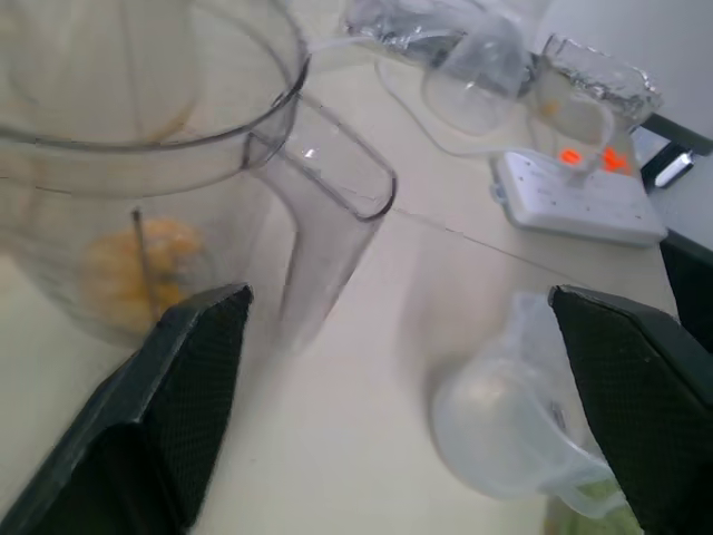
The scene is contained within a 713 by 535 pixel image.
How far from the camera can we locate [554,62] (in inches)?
21.31

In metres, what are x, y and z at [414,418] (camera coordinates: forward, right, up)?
(0.287, 0.041, -0.100)

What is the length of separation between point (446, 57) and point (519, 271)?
270 mm

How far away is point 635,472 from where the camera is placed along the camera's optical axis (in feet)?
0.230

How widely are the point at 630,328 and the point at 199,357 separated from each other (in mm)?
70

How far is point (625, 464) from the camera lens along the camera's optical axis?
0.073 metres

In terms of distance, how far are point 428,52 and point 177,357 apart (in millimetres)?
528

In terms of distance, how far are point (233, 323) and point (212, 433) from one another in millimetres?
22

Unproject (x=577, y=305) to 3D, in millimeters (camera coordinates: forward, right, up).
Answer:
(90, 46, -8)

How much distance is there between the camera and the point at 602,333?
0.262ft

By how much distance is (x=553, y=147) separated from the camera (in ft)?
1.743

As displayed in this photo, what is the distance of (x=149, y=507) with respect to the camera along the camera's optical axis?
0.060 meters

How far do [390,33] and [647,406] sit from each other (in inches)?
21.90

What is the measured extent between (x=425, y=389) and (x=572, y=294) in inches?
8.71

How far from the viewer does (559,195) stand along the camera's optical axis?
450 millimetres

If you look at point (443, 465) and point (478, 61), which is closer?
point (443, 465)

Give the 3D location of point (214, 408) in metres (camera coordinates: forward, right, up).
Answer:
(0.075, -0.024, -0.025)

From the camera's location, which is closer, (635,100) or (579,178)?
(579,178)

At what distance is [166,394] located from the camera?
0.196 feet

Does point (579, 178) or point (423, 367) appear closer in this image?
point (423, 367)

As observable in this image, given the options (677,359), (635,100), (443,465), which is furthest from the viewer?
(635,100)

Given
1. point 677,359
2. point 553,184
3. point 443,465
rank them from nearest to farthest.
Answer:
point 677,359
point 443,465
point 553,184

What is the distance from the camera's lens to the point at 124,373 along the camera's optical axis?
61 mm
